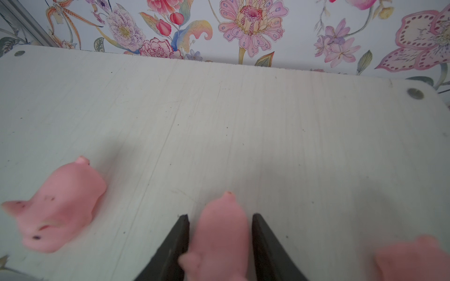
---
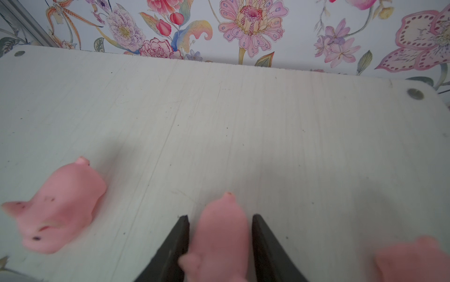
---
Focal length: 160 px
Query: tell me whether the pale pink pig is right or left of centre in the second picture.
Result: Left.
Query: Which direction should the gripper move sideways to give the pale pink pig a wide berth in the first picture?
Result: Right.
